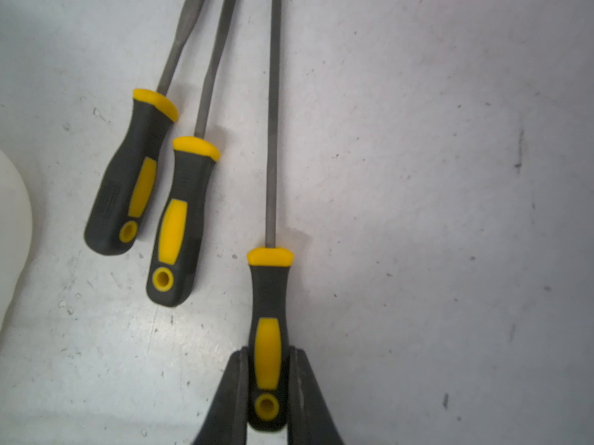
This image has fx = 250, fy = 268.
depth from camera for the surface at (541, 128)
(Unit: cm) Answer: 9.6
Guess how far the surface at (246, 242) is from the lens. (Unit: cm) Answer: 10.1
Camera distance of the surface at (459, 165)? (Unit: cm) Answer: 9.8
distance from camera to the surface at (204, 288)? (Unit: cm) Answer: 10.2
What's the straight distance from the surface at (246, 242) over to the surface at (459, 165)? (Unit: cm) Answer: 8.4
